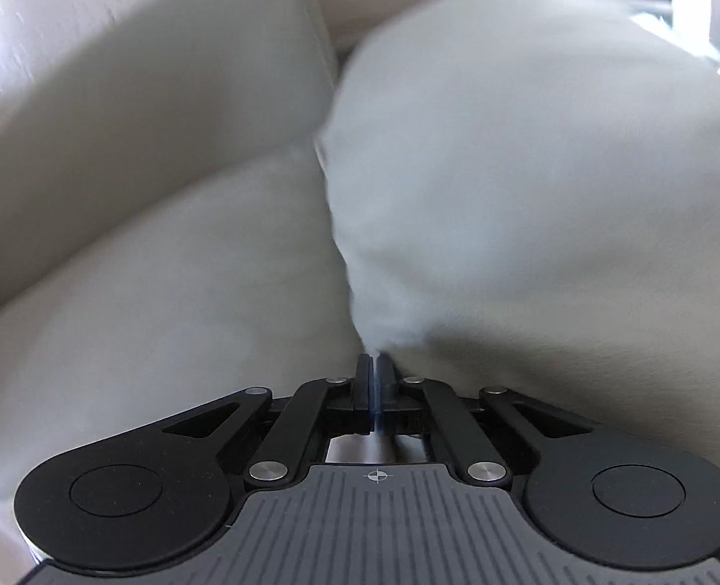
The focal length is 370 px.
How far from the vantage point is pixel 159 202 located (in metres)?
0.291

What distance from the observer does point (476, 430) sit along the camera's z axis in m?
0.072

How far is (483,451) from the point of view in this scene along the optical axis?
64 mm

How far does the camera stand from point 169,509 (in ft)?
0.152

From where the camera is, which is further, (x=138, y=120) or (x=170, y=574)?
(x=138, y=120)

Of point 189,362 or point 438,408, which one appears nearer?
point 438,408

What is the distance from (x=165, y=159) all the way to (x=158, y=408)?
20.6 centimetres

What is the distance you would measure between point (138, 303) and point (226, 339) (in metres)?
0.119

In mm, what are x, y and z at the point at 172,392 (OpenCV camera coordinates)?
(-114, 60, 199)

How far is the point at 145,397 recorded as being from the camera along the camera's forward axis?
201mm

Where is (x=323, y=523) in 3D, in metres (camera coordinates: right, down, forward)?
(-0.006, 0.034, 0.047)

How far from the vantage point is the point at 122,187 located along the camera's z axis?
10.99 inches

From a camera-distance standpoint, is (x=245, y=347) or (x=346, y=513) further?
(x=245, y=347)

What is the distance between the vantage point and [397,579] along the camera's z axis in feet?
0.121

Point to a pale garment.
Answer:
[522, 176]

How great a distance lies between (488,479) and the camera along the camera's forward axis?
56mm

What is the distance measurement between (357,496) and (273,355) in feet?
0.517

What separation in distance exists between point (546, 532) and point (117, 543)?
6.4 cm
